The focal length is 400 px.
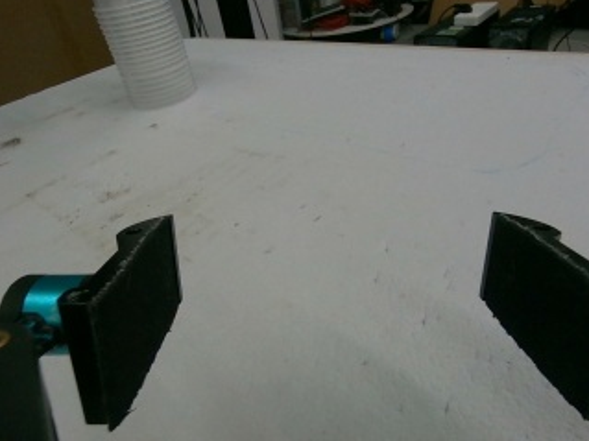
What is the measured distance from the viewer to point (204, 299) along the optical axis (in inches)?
7.03

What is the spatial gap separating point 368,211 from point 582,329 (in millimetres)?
145

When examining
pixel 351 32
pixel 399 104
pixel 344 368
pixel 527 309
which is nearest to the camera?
pixel 527 309

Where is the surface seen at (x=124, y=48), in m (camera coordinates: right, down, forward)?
(-0.157, -0.159, 0.366)

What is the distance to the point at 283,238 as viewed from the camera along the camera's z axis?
0.203m

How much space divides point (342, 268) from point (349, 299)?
0.018 meters

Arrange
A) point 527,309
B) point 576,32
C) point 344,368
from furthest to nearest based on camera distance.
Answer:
point 576,32 > point 344,368 > point 527,309

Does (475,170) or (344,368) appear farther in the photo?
(475,170)

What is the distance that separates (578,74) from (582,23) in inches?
76.74

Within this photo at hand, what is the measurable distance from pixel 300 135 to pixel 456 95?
0.411 ft

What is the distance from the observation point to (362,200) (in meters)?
0.219

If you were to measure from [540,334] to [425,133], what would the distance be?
0.682 feet

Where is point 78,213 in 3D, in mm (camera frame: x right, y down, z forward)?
(-141, -5, 258)

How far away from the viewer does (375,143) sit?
0.269 m

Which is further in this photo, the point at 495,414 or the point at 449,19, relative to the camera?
the point at 449,19

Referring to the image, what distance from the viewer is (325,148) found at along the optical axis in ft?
0.898

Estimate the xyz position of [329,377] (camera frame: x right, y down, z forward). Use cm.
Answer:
(1.2, 5.4, 13.9)

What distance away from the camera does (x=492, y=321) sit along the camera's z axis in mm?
147

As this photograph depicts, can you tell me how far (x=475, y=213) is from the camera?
196 millimetres

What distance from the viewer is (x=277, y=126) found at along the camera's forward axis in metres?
0.314

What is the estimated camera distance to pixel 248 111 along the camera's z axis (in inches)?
13.80

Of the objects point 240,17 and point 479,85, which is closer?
point 479,85

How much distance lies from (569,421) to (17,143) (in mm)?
461
